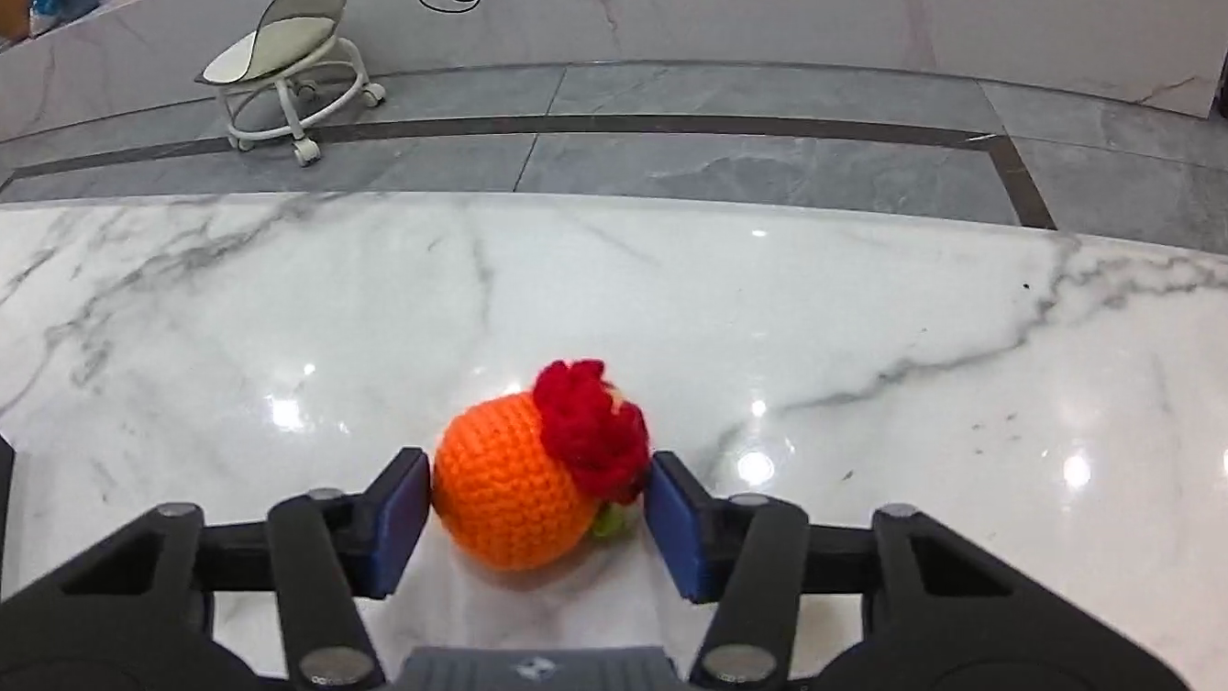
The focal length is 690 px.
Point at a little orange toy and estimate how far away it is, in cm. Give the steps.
Position in the image: (529, 466)
Edges: (445, 525), (637, 407)
Size in pixels = √((637 − 445)² + (525 − 407)²) = 225 px
Actual size ≈ 4.4 cm
Depth = focal length × actual size / size in pixels = 690 × 4.4 / 225 = 13.5 cm
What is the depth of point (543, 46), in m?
1.22
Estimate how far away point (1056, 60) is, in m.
0.94
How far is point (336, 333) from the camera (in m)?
0.24
